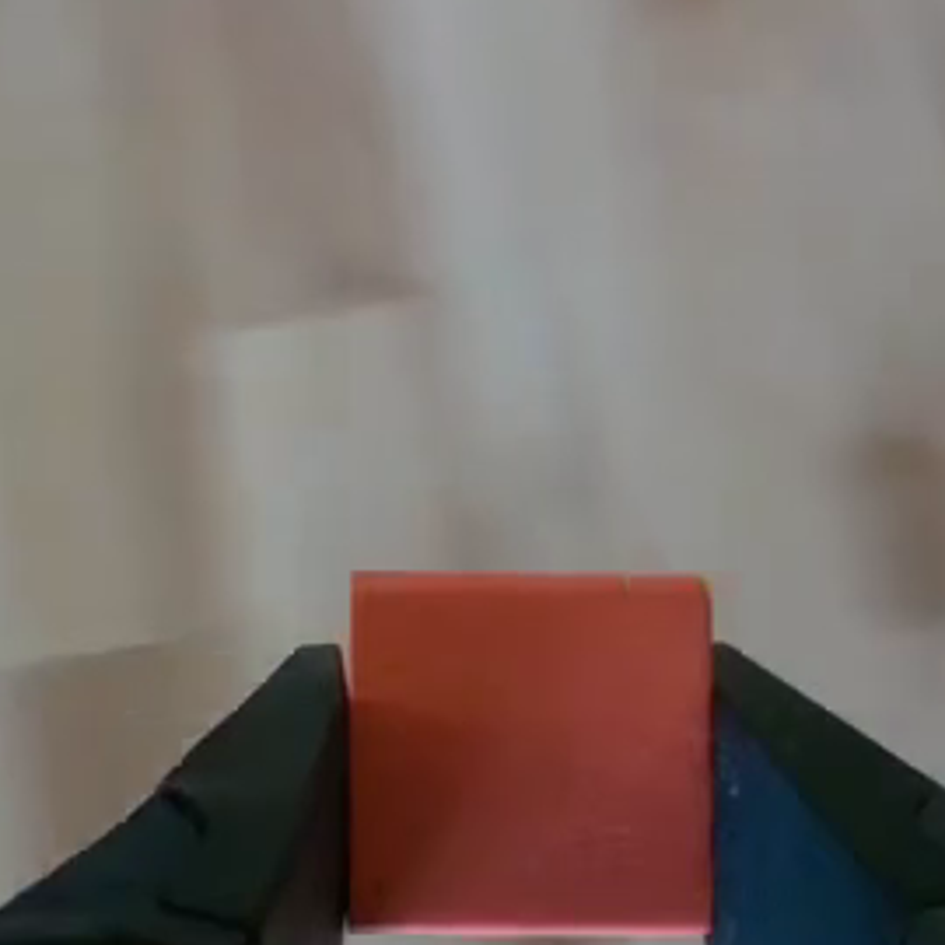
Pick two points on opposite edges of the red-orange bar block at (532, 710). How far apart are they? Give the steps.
Real size ~ 2.8 cm
Endpoints: (532, 575), (532, 932)
Apparent size = 932 - 575 = 357 px
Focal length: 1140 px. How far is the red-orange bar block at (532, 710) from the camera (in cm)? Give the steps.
Depth = focal length * real size / apparent size = 1140 * 2.8 / 357 = 8.9 cm
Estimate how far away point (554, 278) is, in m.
0.19
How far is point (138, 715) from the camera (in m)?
0.18
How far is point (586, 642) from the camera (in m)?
0.09
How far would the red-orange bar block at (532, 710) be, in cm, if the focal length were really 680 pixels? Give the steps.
Depth = focal length * real size / apparent size = 680 * 2.8 / 357 = 5.3 cm
